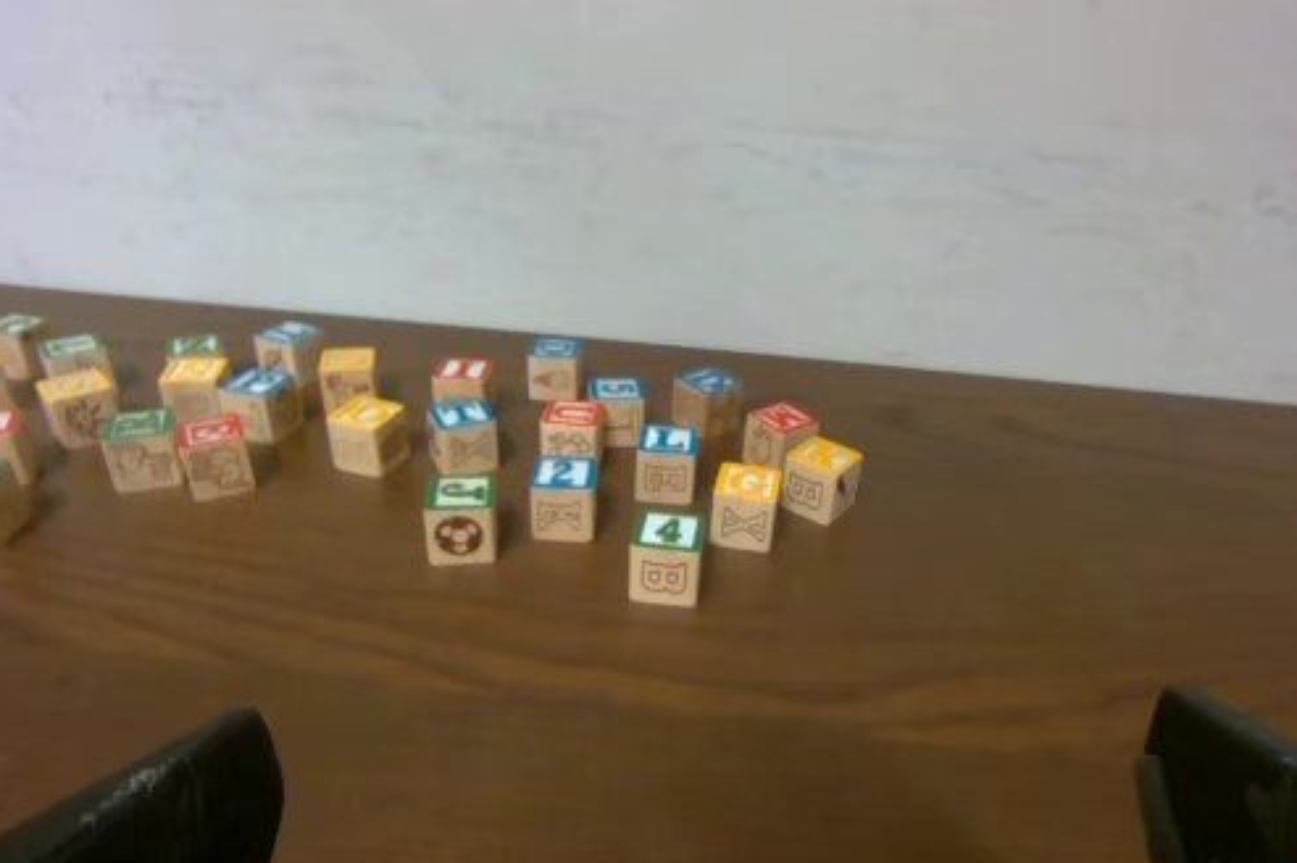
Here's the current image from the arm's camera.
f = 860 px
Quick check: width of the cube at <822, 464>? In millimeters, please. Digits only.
41
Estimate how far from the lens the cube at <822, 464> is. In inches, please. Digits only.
17.0
